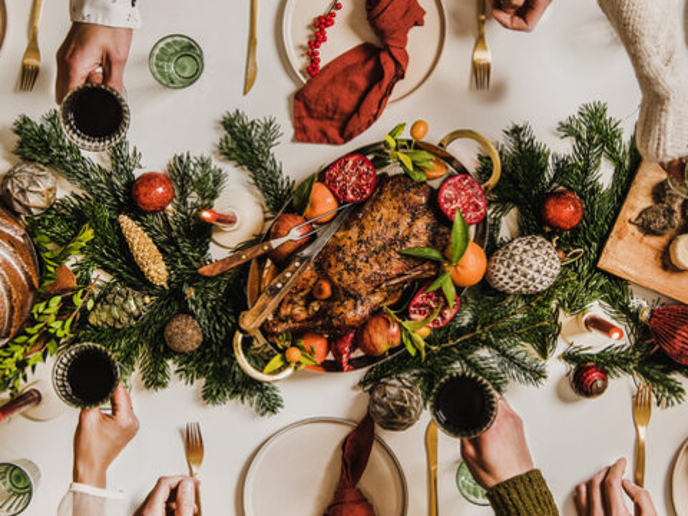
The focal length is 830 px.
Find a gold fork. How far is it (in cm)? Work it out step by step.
Pixel: (639, 427)
Edge pixels: (637, 485), (644, 383)
Size in pixels = sqrt((644 - 637)^2 + (485 - 383)^2) = 102 px
True size ≈ 15.3 cm
Depth = focal length * true size / size in pixels = 830 * 15.3 / 102 = 124.5 cm
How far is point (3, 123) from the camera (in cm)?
126.3
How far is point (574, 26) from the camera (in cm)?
125.2
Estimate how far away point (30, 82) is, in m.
1.258
